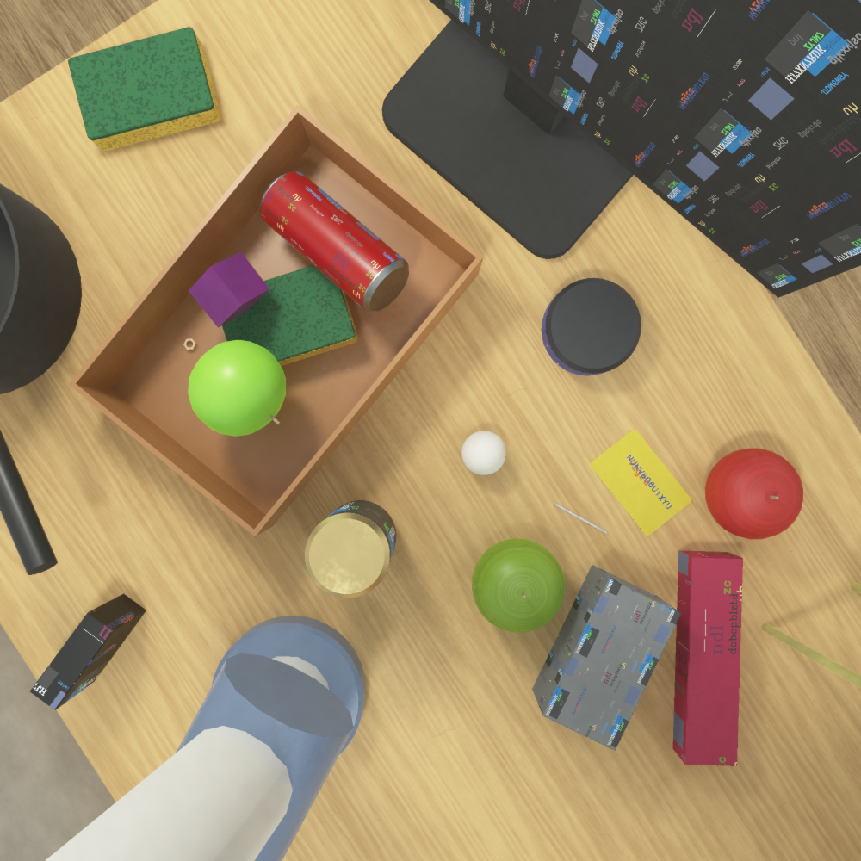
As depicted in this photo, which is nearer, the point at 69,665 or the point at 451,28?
the point at 69,665

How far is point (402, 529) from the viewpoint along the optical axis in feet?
2.35

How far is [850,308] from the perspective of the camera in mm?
1328

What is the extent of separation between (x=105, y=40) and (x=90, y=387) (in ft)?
1.08

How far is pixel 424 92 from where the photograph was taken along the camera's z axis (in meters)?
0.71

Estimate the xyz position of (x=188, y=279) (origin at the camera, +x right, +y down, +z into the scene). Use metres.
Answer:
(-0.216, -0.135, 0.690)

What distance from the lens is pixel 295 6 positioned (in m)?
0.72

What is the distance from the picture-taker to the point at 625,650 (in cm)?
64.7

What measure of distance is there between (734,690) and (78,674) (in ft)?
1.84

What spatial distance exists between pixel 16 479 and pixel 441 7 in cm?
50.2

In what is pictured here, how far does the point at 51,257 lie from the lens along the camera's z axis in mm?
662

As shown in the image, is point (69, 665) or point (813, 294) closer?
point (69, 665)

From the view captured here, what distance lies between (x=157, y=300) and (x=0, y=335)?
12.5 centimetres

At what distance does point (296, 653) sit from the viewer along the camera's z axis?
26.84 inches

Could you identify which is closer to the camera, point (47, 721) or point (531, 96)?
point (531, 96)

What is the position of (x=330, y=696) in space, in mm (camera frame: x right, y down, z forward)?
(-76, 202, 586)

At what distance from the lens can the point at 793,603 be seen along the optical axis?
2.352 ft
